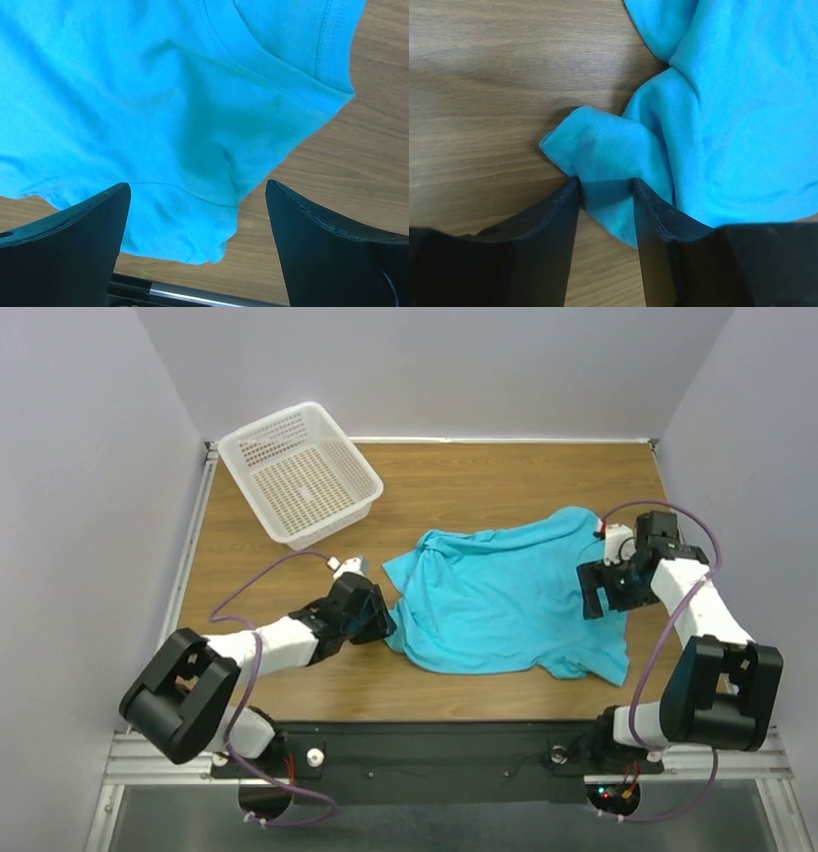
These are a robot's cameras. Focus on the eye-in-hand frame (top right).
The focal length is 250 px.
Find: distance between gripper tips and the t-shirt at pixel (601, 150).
27 mm

